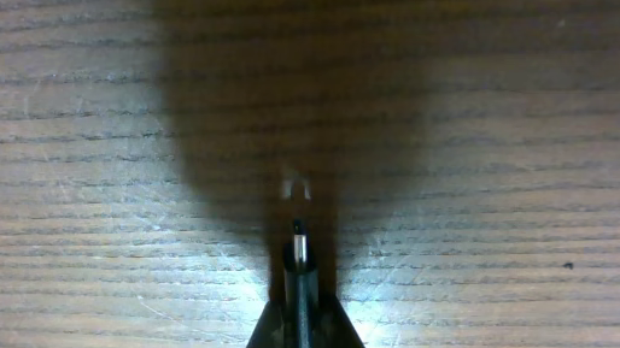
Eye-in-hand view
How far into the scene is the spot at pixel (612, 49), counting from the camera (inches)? I'd say 2.4 inches.
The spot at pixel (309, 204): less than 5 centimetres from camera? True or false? False.
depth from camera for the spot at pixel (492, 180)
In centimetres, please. The camera is 7.4 centimetres from the spot at pixel (492, 180).
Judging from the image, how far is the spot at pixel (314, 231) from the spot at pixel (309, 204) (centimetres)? Looks like 0.7 centimetres.
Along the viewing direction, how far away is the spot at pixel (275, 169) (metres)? 0.073 metres or so.
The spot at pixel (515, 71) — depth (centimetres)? Roughly 6.4 centimetres.
